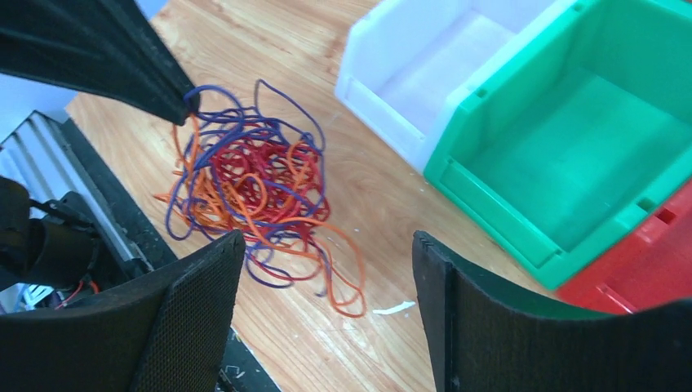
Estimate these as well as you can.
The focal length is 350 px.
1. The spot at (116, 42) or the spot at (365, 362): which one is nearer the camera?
the spot at (116, 42)
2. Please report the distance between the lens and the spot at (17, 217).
approx. 300 millimetres
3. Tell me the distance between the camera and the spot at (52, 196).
approx. 455 millimetres
